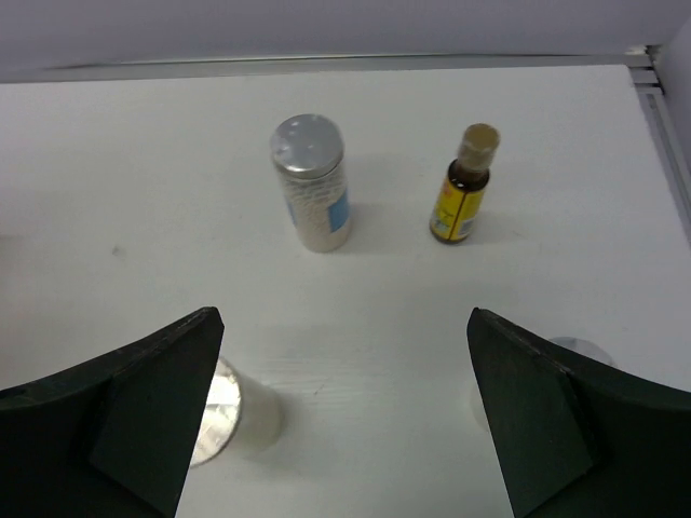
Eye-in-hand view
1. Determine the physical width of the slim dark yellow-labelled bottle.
About 3.3 centimeters
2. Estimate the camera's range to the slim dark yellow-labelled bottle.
About 35.4 centimeters
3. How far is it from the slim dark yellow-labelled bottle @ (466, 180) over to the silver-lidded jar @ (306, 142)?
About 13.6 centimeters
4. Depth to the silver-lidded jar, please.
About 33.1 centimeters
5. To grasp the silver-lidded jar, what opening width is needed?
About 5.3 centimeters
